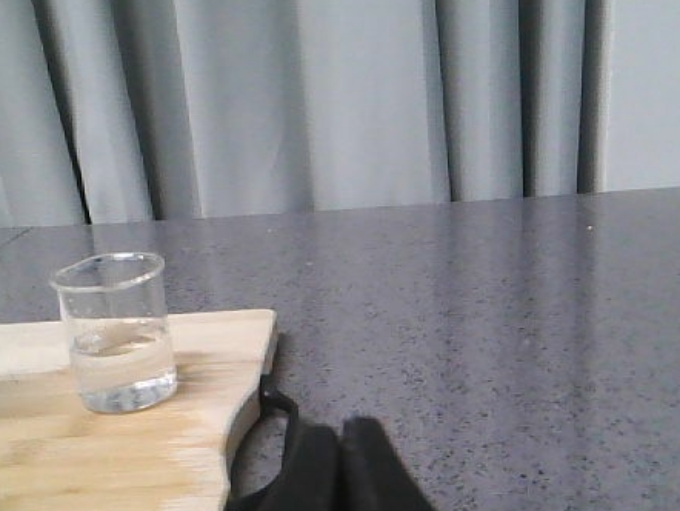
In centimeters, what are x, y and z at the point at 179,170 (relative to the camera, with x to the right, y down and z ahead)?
(-16.0, -8.5, 75.3)

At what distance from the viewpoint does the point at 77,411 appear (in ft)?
1.11

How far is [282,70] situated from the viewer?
721 millimetres

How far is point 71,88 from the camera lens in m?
0.72

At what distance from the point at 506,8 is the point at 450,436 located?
48.9cm

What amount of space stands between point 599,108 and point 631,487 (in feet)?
1.67

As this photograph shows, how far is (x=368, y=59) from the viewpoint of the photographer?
70.9cm

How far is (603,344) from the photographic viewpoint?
406 millimetres

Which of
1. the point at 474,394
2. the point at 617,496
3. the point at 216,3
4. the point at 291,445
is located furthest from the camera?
the point at 216,3

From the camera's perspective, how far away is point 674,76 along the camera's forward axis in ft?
2.27

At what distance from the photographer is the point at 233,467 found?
0.32m

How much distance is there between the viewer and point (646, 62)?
692mm

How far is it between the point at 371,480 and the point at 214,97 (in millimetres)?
652

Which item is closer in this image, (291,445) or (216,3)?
(291,445)

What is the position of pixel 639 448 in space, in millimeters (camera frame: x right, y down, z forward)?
(122, 79, 308)

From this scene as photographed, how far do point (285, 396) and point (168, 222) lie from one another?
42.7 centimetres

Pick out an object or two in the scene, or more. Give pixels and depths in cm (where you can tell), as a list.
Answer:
- beaker (117, 331)
- black loop handle (266, 444): 33.2 cm

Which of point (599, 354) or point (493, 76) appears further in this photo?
point (493, 76)
